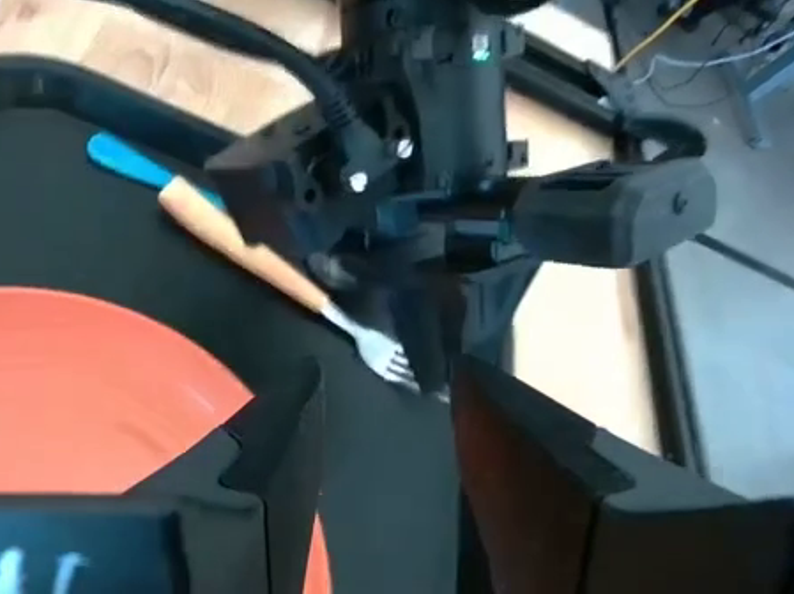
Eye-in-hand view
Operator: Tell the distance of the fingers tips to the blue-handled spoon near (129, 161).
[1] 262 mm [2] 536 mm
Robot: 1
